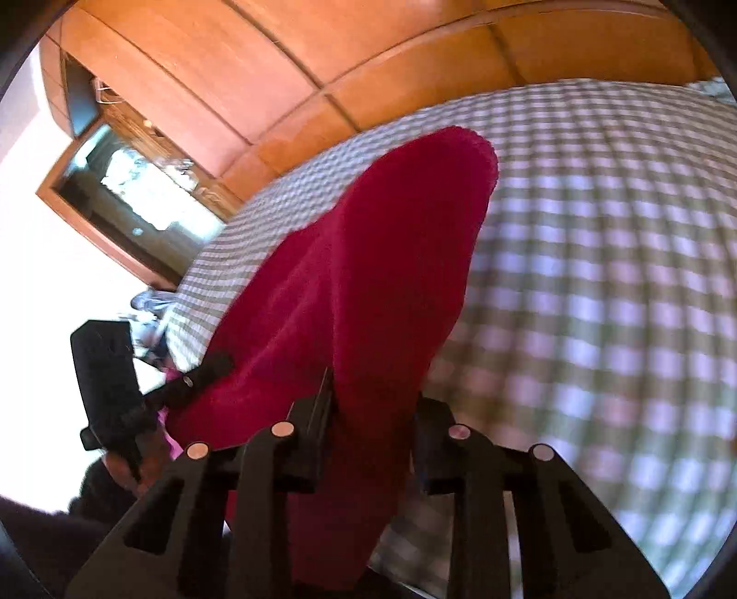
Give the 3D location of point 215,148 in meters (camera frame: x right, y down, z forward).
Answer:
(-0.476, -0.528, 0.722)

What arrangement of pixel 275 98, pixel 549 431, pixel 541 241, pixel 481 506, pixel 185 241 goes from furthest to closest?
1. pixel 185 241
2. pixel 275 98
3. pixel 541 241
4. pixel 549 431
5. pixel 481 506

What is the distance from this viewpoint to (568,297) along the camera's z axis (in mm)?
149

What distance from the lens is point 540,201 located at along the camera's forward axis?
189 millimetres

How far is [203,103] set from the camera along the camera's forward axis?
541mm

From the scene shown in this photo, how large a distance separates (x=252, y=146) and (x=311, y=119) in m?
0.25

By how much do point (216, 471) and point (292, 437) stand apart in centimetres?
2.6

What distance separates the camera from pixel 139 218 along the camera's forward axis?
2.60 meters

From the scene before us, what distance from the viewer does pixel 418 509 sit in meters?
0.14

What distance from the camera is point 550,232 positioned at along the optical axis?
17.5cm

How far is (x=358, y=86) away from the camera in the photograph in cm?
40.7

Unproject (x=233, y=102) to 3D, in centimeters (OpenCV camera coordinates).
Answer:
(-32.8, -53.2, 52.6)

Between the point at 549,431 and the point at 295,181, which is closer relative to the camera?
the point at 549,431

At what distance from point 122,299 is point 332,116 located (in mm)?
2725

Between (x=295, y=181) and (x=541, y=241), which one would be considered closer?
(x=541, y=241)

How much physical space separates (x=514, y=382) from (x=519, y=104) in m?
0.36

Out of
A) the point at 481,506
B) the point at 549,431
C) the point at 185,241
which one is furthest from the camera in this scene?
the point at 185,241

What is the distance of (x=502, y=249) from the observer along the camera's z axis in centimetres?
19.6

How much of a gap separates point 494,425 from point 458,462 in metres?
0.09

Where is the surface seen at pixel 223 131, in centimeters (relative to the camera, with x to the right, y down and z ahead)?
(-40.7, -52.7, 63.7)

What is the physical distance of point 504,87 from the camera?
29.5cm

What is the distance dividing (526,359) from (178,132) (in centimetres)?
111.6

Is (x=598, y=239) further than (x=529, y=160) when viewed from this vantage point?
No
